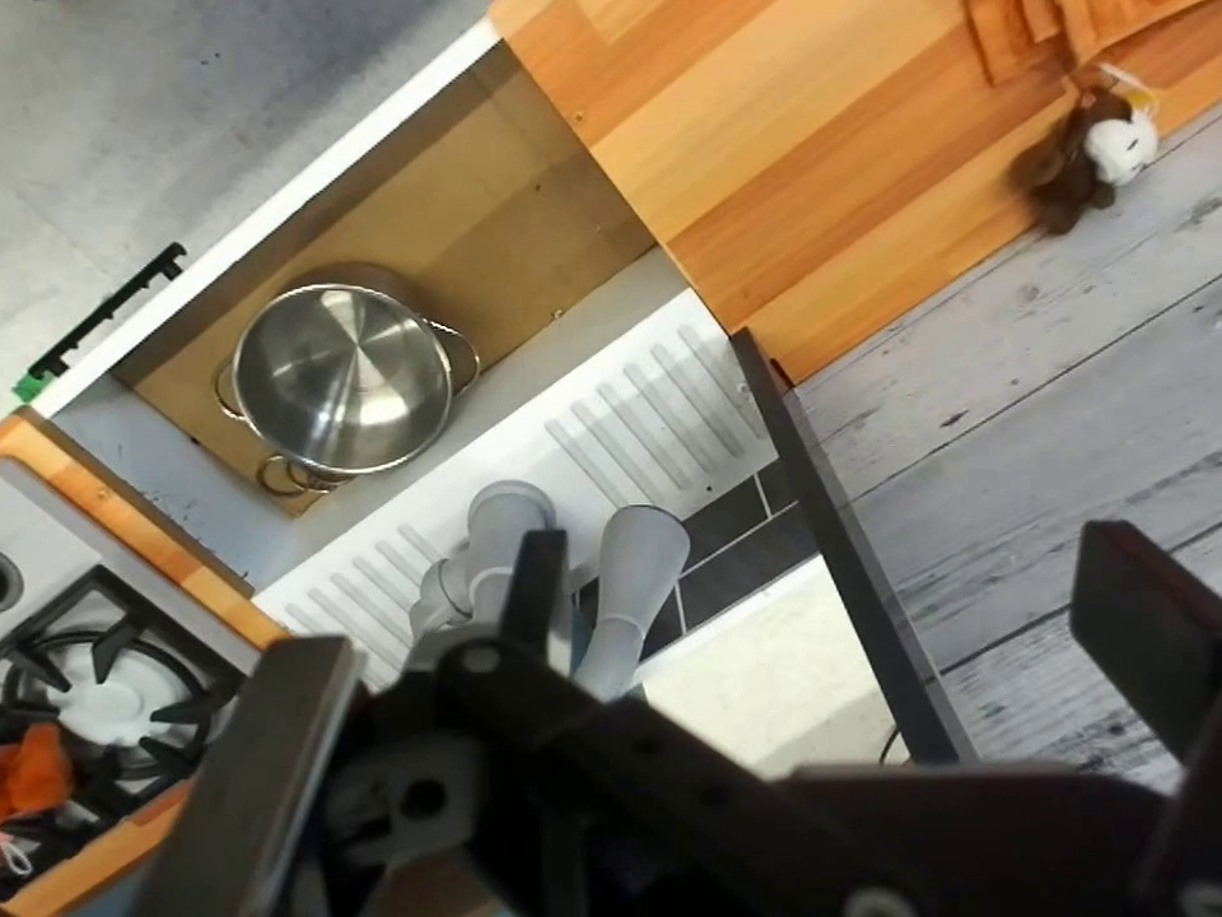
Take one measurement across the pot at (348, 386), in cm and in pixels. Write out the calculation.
Real size ≈ 11.8 cm
Edge pixels: (261, 310), (410, 459)
Size in the image = sqrt((410 - 261)^2 + (459 - 310)^2) = 211 px
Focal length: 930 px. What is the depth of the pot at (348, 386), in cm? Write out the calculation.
Distance = focal length * real size / size in the image = 930 * 11.8 / 211 = 52.0 cm
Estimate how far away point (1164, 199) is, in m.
0.43
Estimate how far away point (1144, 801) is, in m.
0.09
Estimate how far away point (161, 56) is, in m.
0.94
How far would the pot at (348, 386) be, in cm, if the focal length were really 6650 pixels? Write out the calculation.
Distance = focal length * real size / size in the image = 6650 * 11.8 / 211 = 371.9 cm
